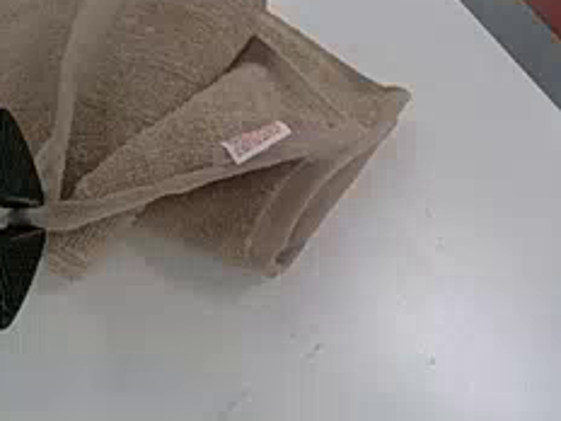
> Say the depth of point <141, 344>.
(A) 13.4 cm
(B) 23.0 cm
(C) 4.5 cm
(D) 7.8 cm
B
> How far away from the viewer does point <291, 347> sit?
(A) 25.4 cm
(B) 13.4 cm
A
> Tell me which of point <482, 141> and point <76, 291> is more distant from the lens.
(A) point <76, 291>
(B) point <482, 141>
B
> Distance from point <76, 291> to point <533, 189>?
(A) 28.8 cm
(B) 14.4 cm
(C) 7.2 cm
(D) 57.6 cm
A
